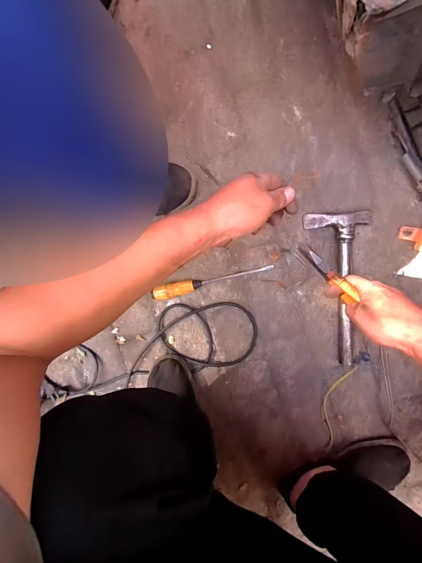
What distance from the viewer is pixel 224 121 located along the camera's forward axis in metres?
0.553

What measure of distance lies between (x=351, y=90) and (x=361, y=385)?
59.4 cm

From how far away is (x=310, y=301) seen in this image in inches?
22.39

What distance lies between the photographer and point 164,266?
0.300 meters

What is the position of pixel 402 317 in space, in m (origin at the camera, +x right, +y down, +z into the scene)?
(0.227, 0.042, 0.320)

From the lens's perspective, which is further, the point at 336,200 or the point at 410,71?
the point at 336,200

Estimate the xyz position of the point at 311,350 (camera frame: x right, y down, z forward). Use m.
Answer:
(0.214, 0.146, 0.578)

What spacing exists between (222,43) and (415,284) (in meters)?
0.623

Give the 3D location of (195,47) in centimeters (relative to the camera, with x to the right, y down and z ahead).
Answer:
(-3.1, -47.3, 54.6)

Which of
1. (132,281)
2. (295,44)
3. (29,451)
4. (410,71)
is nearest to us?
(29,451)

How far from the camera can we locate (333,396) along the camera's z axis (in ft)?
1.906

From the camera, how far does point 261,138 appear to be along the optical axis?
1.794 ft

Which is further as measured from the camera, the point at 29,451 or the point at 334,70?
the point at 334,70

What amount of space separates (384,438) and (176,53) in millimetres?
910

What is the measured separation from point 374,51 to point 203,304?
0.469 meters

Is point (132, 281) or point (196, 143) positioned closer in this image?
point (132, 281)

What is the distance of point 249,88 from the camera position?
0.543 m

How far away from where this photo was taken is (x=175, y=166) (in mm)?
524

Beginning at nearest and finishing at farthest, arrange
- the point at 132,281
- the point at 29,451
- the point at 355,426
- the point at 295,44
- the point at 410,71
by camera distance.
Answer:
the point at 29,451, the point at 132,281, the point at 410,71, the point at 295,44, the point at 355,426

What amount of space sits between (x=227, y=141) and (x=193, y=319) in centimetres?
38.1

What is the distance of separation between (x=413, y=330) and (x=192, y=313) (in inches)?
15.45

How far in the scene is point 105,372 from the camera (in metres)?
0.618

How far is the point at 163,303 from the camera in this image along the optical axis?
1.979ft
